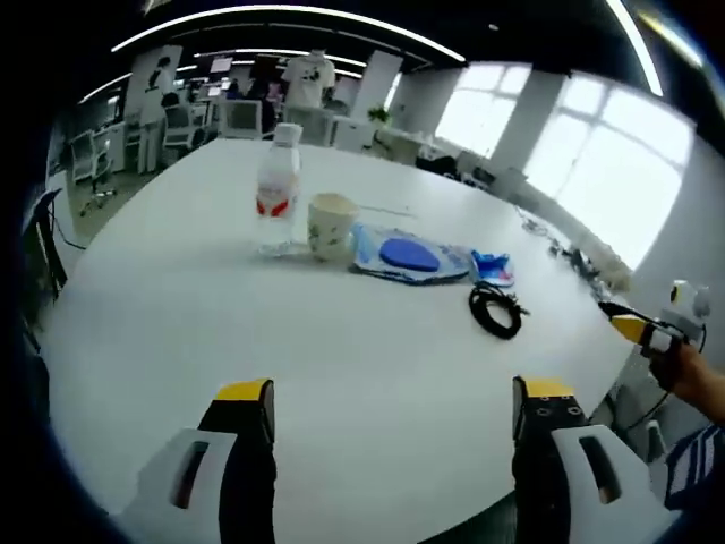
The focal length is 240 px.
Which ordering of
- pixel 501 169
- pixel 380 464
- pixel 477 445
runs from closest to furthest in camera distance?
pixel 380 464 < pixel 477 445 < pixel 501 169

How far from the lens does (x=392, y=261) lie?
1.230 feet

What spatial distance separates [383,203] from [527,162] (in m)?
2.668

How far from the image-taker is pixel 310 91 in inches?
70.78

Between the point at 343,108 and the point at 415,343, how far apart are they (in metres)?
5.716

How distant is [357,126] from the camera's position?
2613mm

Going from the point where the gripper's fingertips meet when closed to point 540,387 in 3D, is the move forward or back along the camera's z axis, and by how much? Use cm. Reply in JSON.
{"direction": "back", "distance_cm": 3.4}

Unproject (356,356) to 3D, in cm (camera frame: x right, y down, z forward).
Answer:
(-3.2, 8.0, 24.1)

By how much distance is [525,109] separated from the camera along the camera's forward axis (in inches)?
84.55

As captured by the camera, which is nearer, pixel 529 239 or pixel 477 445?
pixel 477 445

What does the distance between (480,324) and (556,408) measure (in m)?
0.284

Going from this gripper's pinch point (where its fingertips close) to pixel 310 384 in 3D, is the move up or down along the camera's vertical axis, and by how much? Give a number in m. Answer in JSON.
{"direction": "down", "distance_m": 0.047}

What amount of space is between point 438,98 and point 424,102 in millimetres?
554

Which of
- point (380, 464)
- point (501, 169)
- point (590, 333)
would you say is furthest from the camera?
point (501, 169)

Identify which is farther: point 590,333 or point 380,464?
point 590,333

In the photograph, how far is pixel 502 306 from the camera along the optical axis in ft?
1.332

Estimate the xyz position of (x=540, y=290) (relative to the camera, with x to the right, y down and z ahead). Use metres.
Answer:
(0.396, 0.028, 0.528)

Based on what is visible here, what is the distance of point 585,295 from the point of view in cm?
66.5

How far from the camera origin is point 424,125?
4.221m

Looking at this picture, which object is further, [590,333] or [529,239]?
[529,239]

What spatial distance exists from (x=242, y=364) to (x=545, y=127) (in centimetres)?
324.9

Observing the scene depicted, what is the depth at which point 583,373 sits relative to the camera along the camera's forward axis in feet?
1.091

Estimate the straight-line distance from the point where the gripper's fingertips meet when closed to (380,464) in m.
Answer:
0.113

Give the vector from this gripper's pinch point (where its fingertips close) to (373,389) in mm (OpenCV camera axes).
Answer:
(-11, 57, 94)

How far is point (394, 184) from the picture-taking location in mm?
754

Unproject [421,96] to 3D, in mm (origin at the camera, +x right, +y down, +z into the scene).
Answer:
(794, -4170, 4289)

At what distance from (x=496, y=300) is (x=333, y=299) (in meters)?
0.284
